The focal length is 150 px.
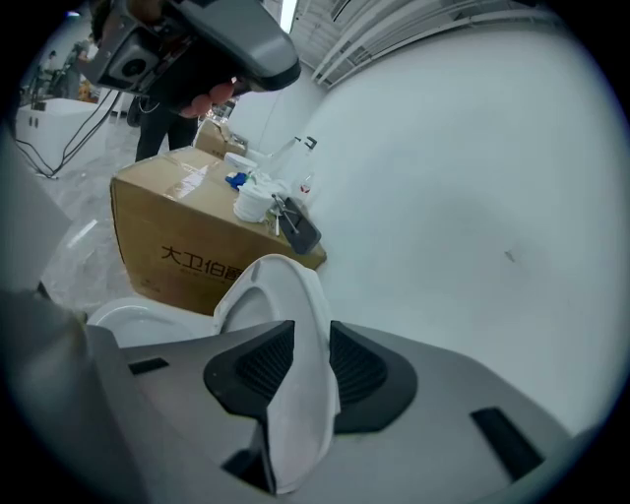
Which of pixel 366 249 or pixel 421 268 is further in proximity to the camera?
pixel 366 249

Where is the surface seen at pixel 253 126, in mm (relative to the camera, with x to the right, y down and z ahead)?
(-1346, -2670, 2532)

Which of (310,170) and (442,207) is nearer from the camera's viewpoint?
(442,207)

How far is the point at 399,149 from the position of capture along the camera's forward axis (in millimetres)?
465

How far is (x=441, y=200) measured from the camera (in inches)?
12.03

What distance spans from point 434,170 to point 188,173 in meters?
0.85

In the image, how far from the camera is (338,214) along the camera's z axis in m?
0.66

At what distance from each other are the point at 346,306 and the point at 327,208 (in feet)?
1.62

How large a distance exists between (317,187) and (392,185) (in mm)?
576

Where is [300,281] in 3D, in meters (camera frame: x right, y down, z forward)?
(-0.016, 0.032, 0.150)

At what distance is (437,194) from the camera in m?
0.32

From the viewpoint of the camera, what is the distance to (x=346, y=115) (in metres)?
1.03

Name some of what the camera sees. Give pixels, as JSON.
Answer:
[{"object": "bowl", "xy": [129, 317]}]

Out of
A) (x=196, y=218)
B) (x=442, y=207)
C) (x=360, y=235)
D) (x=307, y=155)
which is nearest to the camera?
(x=442, y=207)

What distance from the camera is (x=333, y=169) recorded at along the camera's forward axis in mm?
844

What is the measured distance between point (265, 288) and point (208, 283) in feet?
1.72

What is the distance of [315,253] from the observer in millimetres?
575

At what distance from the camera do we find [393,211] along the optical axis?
1.391 feet
